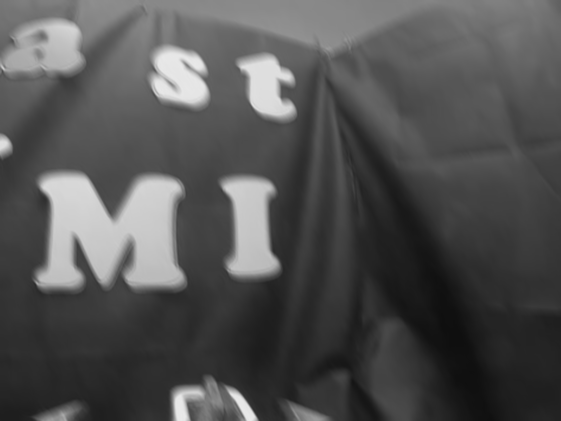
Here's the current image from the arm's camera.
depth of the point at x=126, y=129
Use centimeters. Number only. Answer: 96.6
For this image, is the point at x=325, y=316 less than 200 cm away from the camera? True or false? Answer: true
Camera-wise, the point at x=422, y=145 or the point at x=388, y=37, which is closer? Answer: point at x=422, y=145
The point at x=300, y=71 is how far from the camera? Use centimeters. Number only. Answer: 142.6
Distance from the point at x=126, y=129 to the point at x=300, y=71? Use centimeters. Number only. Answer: 77.8
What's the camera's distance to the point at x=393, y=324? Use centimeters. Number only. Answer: 103.3
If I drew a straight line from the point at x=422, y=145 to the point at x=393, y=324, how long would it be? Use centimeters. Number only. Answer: 58.9
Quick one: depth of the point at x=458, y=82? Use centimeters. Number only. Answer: 103.7
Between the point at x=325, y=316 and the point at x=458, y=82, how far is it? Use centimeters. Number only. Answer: 91.2
